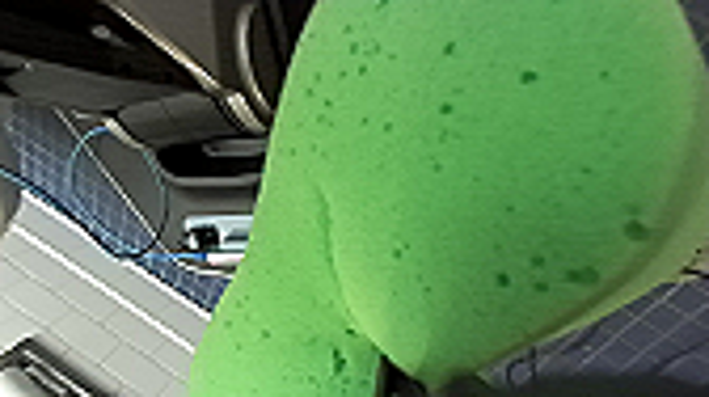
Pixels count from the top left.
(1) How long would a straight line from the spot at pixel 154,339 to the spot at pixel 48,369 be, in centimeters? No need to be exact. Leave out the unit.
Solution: 23
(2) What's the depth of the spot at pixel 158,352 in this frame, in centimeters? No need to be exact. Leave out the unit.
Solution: 97
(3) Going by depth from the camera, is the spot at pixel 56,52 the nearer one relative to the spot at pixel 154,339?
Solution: Yes
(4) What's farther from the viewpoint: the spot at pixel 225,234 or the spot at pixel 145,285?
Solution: spot at pixel 145,285
